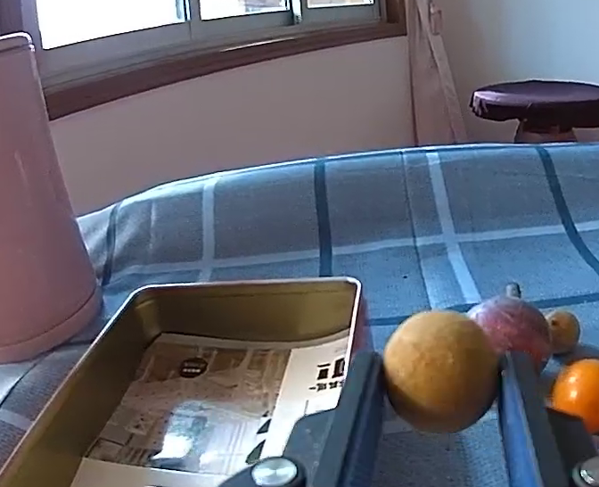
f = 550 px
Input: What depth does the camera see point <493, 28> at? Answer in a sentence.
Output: Point <493, 28> sits about 236.2 centimetres away.
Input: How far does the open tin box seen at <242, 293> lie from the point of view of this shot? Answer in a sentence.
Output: The depth is 33.1 centimetres.
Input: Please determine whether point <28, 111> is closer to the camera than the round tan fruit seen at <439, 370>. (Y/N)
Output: N.
